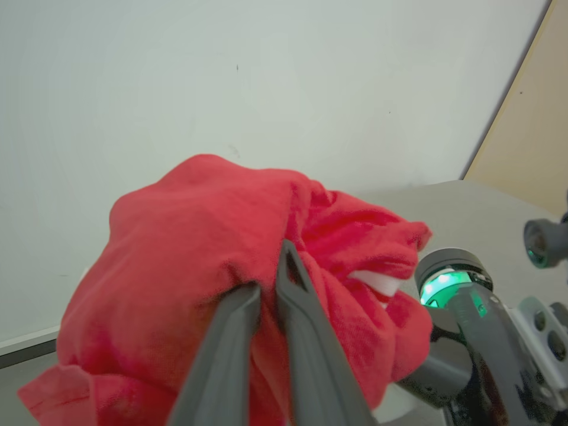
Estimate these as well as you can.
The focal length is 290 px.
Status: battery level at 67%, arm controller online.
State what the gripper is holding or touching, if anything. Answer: The gripper is holding a bunched-up piece of red fabric.
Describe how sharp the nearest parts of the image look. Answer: The nearest parts look soft and slightly blurry.
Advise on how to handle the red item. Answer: Grip a fold firmly and lift slowly.
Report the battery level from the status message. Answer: The battery level is 67%.
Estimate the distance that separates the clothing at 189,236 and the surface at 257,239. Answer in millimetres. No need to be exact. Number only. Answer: 22
